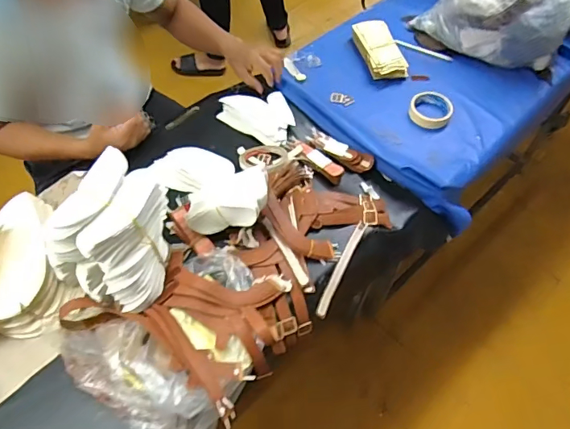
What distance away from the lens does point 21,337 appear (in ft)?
2.426

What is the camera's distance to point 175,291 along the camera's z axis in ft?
2.491

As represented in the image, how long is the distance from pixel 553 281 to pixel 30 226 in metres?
1.608

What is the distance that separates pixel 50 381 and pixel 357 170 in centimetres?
66.2

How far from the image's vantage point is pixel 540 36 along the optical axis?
3.236 feet

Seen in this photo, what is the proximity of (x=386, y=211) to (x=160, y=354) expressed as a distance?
48.6 cm

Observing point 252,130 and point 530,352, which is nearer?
point 252,130

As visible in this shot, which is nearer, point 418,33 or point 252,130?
point 252,130

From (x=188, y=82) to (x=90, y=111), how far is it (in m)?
1.030

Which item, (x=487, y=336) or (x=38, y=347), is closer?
(x=38, y=347)

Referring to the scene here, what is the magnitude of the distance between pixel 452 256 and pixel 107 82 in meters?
1.203

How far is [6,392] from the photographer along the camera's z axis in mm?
698

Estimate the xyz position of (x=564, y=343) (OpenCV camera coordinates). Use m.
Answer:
(0.917, 0.421, 1.520)

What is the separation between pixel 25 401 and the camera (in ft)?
2.304

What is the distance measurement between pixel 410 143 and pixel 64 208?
0.661 m

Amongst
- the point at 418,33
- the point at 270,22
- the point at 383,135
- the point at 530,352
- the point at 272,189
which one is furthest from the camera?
the point at 270,22

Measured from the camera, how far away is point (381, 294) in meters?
1.266

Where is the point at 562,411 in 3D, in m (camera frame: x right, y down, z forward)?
(0.847, 0.601, 1.416)

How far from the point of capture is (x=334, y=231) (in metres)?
0.867

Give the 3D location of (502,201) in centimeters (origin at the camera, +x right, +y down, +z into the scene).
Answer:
(81.9, -5.0, 174.3)

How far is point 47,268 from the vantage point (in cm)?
73.9

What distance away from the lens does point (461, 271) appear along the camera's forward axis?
159.3 cm

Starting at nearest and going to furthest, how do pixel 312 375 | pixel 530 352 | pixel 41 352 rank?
pixel 41 352 < pixel 312 375 < pixel 530 352
